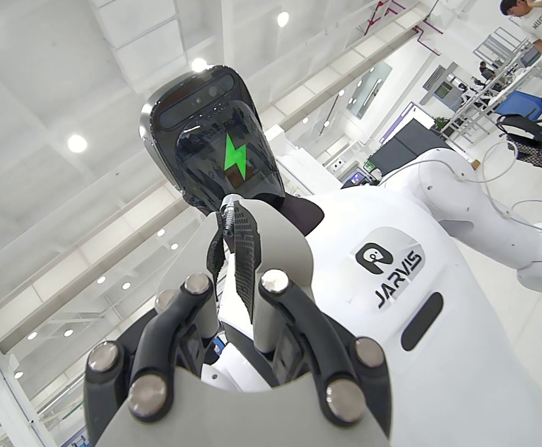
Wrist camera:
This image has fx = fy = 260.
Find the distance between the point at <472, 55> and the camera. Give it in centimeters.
455.3
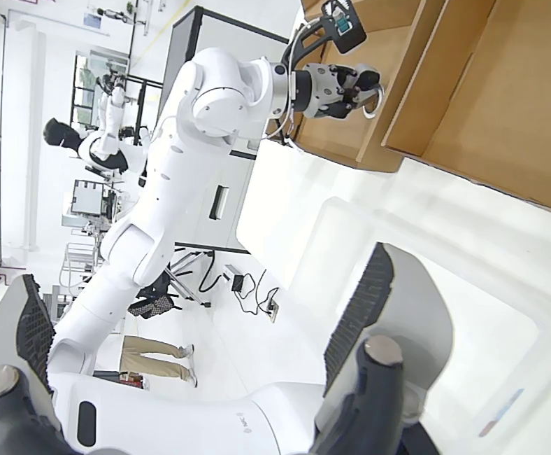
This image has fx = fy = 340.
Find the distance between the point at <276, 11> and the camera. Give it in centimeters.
248.1
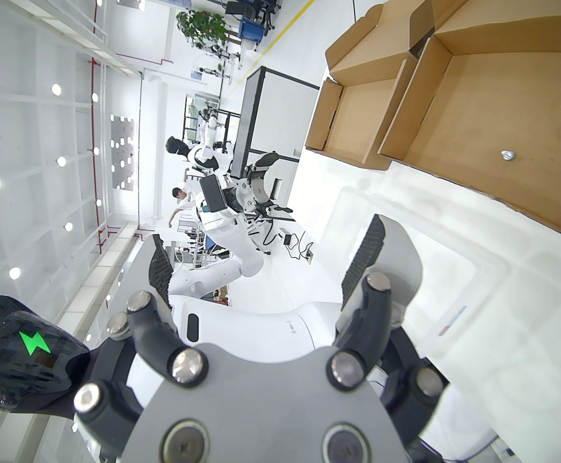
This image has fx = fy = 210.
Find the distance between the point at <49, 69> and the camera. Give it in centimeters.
316.6
